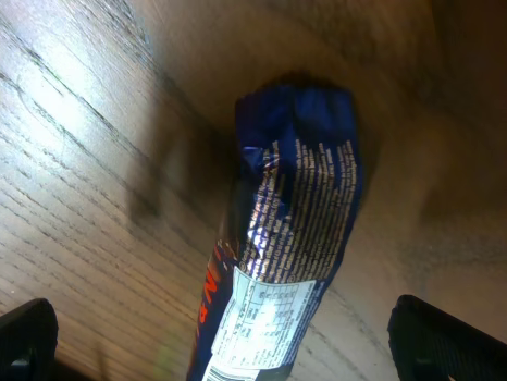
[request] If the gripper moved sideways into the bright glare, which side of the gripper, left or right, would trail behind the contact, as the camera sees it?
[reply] Right.
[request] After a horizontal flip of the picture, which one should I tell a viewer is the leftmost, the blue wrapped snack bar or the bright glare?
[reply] The blue wrapped snack bar.
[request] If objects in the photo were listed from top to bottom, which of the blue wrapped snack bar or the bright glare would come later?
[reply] The blue wrapped snack bar.
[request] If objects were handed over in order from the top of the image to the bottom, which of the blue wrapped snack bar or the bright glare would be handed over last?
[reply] The blue wrapped snack bar.
